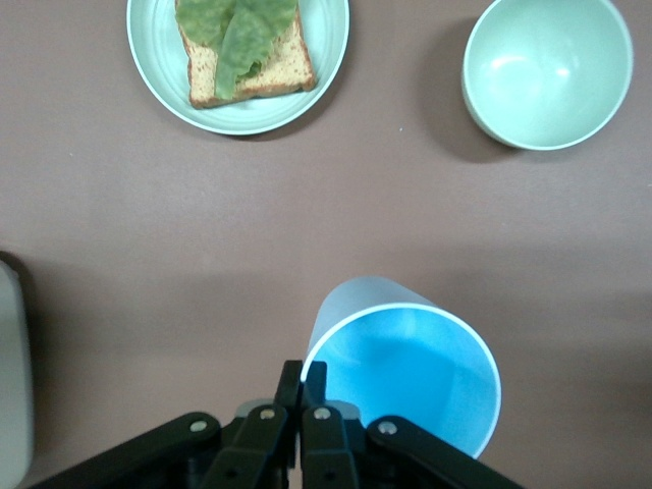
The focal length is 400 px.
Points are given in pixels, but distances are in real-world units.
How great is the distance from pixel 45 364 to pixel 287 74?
0.379 m

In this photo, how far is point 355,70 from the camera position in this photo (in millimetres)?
373

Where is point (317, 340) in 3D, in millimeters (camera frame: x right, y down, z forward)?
(-4, 33, 144)

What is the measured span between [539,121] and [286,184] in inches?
9.48

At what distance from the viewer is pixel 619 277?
384 mm

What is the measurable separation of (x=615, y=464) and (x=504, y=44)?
1.405 feet

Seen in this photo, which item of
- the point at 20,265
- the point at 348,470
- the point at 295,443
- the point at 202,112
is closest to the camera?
the point at 348,470

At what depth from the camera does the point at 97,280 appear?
0.395 m

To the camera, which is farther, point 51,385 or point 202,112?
point 51,385

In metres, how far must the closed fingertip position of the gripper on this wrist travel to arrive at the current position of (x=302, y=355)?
0.238

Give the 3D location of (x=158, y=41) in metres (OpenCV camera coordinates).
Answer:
(-0.159, -0.194, 0.365)

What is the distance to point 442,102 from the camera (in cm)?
37.4

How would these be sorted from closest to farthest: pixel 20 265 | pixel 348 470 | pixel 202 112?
pixel 348 470 < pixel 202 112 < pixel 20 265

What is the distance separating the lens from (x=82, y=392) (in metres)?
0.405

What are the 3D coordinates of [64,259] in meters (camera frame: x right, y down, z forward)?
(-0.266, 0.010, 0.394)

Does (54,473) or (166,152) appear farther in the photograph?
(54,473)

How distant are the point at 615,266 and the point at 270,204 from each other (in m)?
0.344

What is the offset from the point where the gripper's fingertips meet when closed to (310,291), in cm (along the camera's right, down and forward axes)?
(-0.8, -2.0, 22.8)

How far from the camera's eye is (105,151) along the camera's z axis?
0.384 m

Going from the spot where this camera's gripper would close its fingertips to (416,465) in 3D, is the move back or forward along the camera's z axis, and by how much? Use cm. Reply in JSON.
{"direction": "back", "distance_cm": 6.8}

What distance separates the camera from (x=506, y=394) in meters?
0.397

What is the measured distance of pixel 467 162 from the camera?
37.8 cm

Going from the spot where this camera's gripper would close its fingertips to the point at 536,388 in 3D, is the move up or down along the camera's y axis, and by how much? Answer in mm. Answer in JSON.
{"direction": "down", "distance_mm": 79}

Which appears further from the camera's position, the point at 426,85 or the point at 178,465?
the point at 426,85

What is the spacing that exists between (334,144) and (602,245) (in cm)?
27.9

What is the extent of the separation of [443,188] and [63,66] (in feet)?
1.264

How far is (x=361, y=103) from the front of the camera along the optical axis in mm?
375
